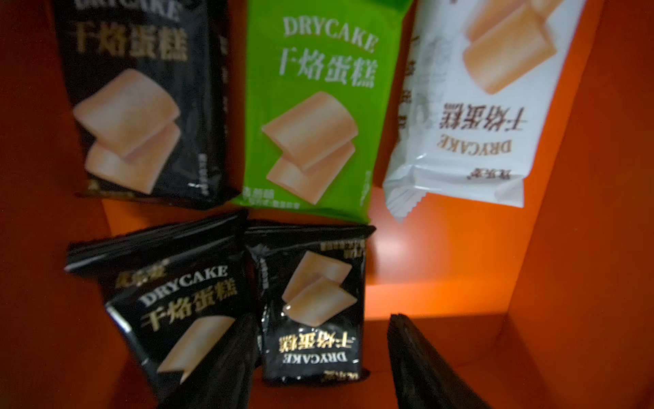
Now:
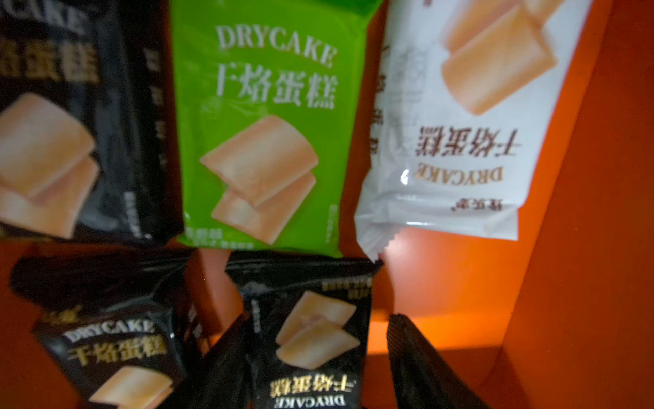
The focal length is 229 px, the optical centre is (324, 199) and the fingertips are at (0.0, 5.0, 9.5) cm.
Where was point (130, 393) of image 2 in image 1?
[198, 347]
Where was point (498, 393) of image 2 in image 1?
[501, 362]
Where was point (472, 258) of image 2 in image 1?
[483, 226]
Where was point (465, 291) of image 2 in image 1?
[475, 259]
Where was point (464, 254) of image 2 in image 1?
[476, 221]
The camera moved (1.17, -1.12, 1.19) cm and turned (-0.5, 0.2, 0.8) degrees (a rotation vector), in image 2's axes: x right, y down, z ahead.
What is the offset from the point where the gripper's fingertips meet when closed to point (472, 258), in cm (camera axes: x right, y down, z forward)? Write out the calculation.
Match in image 1: (483, 226)
Lens distortion: small
Without the rotation = (483, 226) rotated by (0.5, -0.2, -0.8) degrees = (482, 222)
Parallax in y = 222 - 258 = -36 px
Pixels from centre = 222 - 199 = 23 px
Depth = (focal length · move down - pixels from centre · move ahead) / parallax = (229 · (-1.12) - 23 · 1.19) / (-36) = (-256.48 - 27.37) / (-36) = -283.85 / (-36) = 7.9 cm
Right of the camera = (x - centre x) · depth / focal length = (472 - 324) · 7.9 / 229 = 5.1 cm
Down from the camera = (y - centre y) · depth / focal length = (258 - 199) · 7.9 / 229 = 2.0 cm
From the fingertips = (right, down, depth) - fingertips = (5.1, 2.0, 7.9) - (0.0, 5.0, 9.5) = (5.1, -3.0, -1.6) cm
Between the fingers? no
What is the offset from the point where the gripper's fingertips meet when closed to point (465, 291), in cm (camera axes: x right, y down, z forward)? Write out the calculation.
Match in image 1: (475, 259)
Lens distortion: small
Without the rotation = (475, 259) rotated by (0.5, -0.2, -0.8) degrees = (474, 255)
Parallax in y = 255 - 291 = -36 px
Pixels from centre = 255 - 199 = 56 px
Depth = (focal length · move down - pixels from centre · move ahead) / parallax = (229 · (-1.12) - 56 · 1.19) / (-36) = (-256.48 - 66.64) / (-36) = -323.12 / (-36) = 9.0 cm
Right of the camera ≈ 5.5 cm
Down from the camera ≈ 3.4 cm
From the fingertips = (right, down, depth) - fingertips = (5.5, 3.4, 9.0) - (0.0, 5.0, 9.5) = (5.5, -1.6, -0.5) cm
Between the fingers? no
